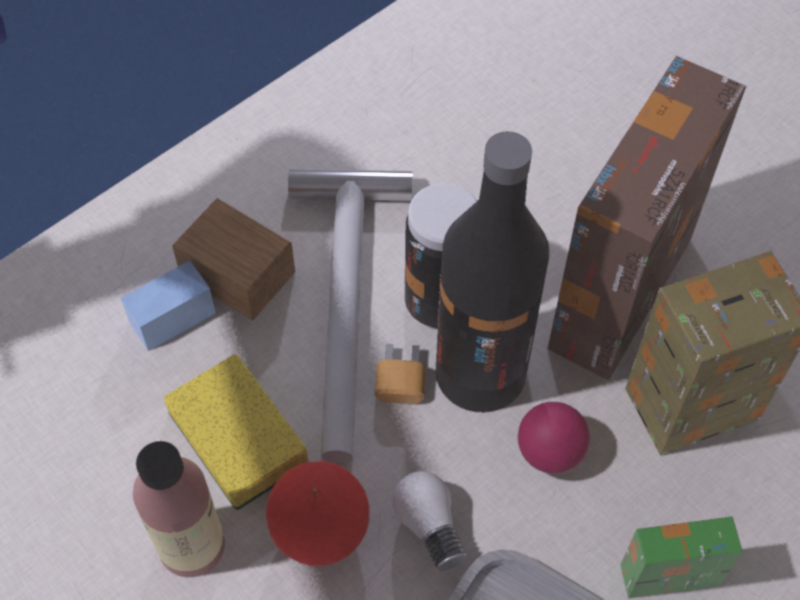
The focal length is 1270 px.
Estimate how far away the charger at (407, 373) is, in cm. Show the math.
Physical size ≈ 4.0 cm
Edge pixels: (376, 372), (425, 375)
Size in pixels = √((425 − 376)² + (375 − 372)²) = 49 px
Depth = focal length × physical size / size in pixels = 1270 × 4.0 / 49 = 103.7 cm
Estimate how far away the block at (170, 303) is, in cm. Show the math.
Physical size ≈ 6.9 cm
Edge pixels: (132, 325), (206, 284)
Size in pixels = √((206 − 132)² + (325 − 284)²) = 85 px
Depth = focal length × physical size / size in pixels = 1270 × 6.9 / 85 = 103.1 cm
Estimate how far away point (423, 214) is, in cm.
97.7
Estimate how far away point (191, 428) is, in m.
1.001
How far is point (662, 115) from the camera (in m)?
0.932
